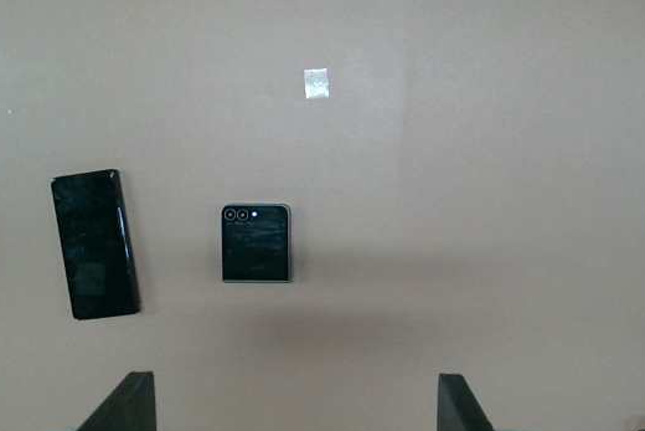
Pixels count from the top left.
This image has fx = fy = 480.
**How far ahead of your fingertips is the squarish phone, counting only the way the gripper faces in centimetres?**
35 cm

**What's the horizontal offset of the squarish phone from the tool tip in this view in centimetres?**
left by 7 cm

